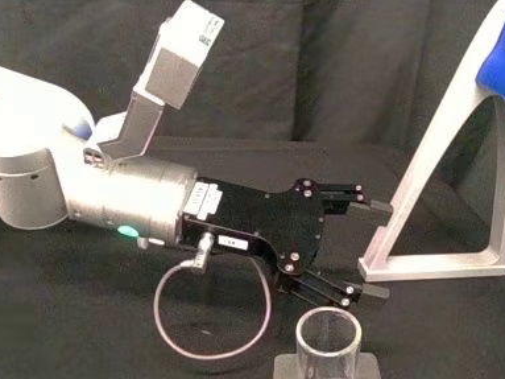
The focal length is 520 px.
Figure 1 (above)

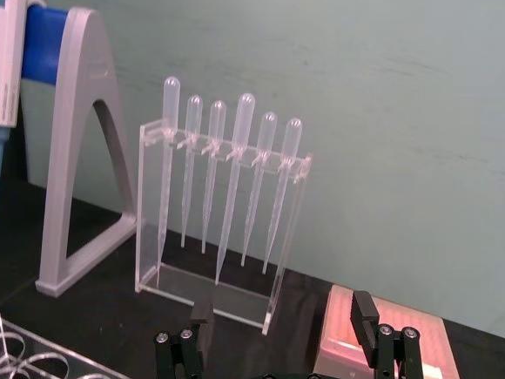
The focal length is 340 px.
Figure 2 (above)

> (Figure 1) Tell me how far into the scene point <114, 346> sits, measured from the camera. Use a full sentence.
The photo places point <114, 346> at a depth of 41.0 cm.
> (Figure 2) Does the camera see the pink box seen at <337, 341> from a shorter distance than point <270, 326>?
Yes
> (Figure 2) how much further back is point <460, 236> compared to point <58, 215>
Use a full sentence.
The range offset of point <460, 236> beyond point <58, 215> is 31.9 cm.
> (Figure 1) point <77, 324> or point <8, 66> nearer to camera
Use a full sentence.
Of point <77, 324> and point <8, 66>, nearest the camera position is point <77, 324>.
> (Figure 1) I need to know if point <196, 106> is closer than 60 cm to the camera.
No
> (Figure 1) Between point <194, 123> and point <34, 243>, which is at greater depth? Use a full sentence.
Comparing point <194, 123> with point <34, 243>, the object at greater depth is point <194, 123>.
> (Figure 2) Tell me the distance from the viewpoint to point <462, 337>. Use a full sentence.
The distance between the lens and point <462, 337> is 39.0 cm.
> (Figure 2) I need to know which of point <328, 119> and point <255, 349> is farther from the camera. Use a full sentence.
Given point <328, 119> and point <255, 349>, the farther one from the lens is point <328, 119>.
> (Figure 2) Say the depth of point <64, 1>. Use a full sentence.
Point <64, 1> is at a depth of 75.5 cm.
